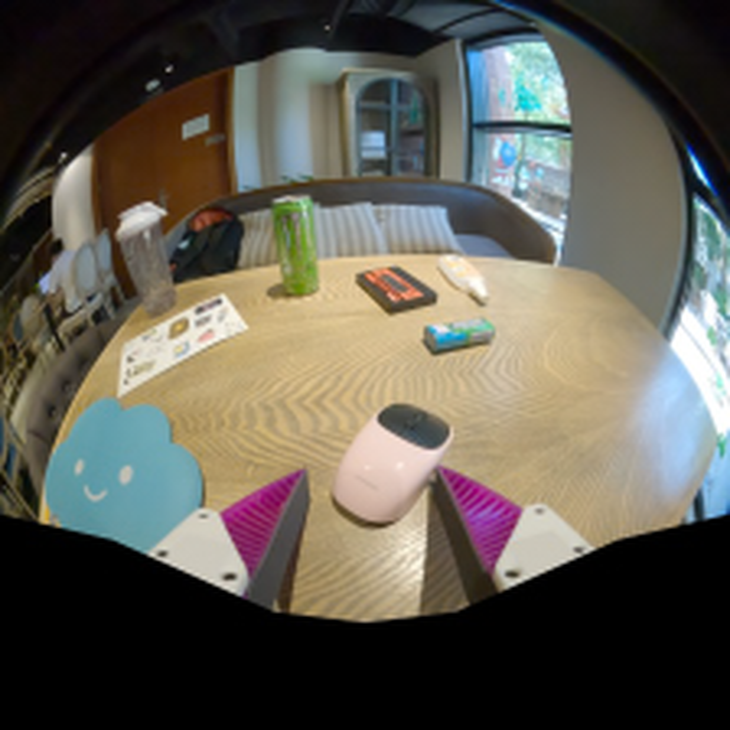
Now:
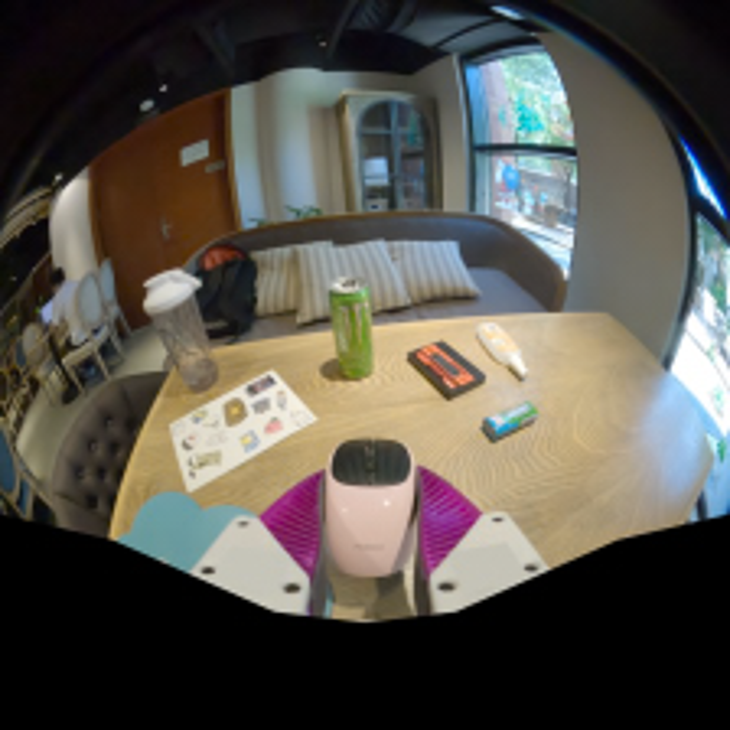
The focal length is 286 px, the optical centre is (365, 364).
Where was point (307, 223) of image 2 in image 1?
[296, 186]
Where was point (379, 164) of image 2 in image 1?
[377, 138]
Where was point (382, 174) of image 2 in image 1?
[379, 147]
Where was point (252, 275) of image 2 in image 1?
[238, 235]
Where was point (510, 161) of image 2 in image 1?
[507, 138]
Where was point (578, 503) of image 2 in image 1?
[548, 438]
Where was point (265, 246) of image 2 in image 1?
[254, 208]
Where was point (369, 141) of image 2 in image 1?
[368, 116]
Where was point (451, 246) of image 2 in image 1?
[438, 211]
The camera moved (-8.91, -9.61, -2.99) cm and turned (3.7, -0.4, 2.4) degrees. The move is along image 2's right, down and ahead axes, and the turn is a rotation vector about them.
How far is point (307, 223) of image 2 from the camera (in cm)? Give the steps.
Match in image 1: (296, 186)
Lens distortion: too large to triangulate
Depth ≈ 133.9 cm
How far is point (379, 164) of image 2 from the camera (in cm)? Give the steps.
Match in image 1: (377, 138)
Lens distortion: too large to triangulate
Depth ≈ 199.3 cm
